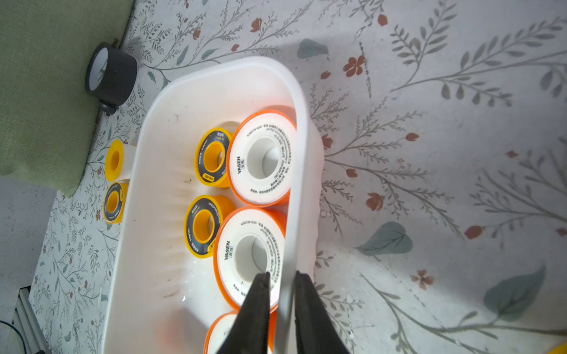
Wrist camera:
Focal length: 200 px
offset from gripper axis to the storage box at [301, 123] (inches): right 0.4, then up 2.5
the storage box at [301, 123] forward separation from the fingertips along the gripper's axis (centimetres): 4.0
